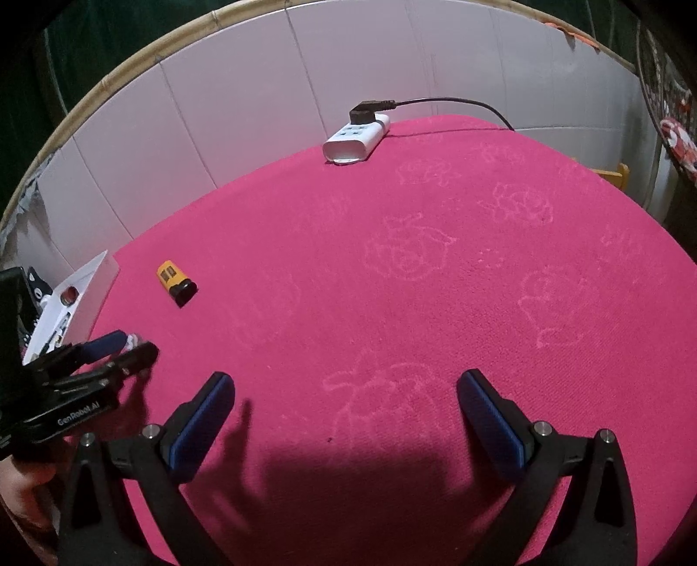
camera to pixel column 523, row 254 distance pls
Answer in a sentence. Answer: It's roughly 146 millimetres from the lens.
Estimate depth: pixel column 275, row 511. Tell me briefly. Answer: Looks like 91 millimetres.
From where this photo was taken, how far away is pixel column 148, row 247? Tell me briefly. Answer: Around 318 millimetres.
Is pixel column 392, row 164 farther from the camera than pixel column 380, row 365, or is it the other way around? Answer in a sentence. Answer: Pixel column 392, row 164 is the farther one.
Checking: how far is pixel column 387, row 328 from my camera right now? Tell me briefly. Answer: Approximately 142 millimetres.
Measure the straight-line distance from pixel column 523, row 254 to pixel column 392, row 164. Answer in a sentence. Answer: I get 177 millimetres.
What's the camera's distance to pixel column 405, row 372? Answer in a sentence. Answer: Its depth is about 124 millimetres.
